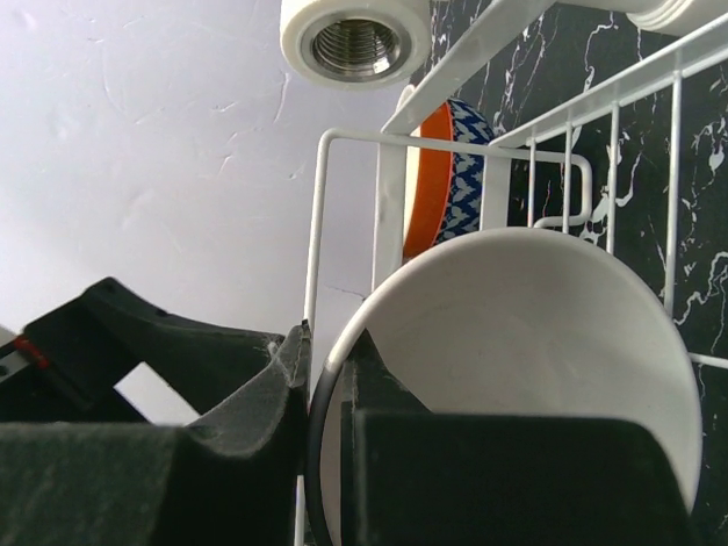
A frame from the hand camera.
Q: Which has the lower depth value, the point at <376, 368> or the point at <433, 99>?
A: point at <376, 368>
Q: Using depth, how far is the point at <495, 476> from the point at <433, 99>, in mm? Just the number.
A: 181
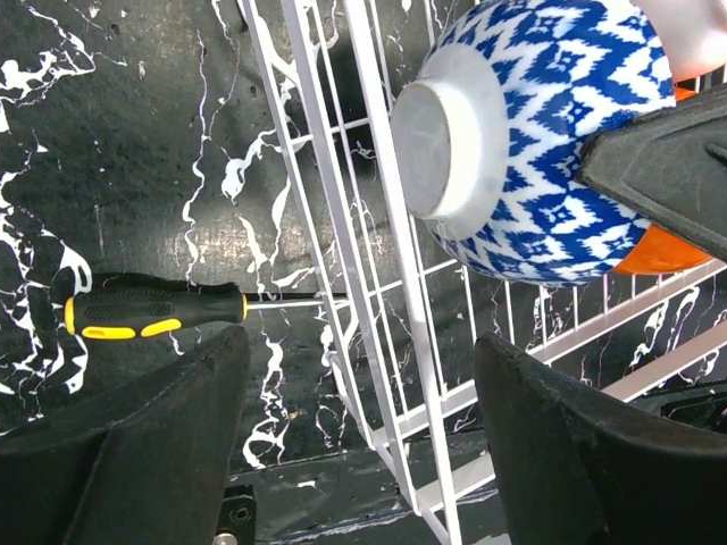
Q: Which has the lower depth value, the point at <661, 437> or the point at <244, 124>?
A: point at <661, 437>
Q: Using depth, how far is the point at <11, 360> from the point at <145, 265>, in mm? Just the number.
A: 78
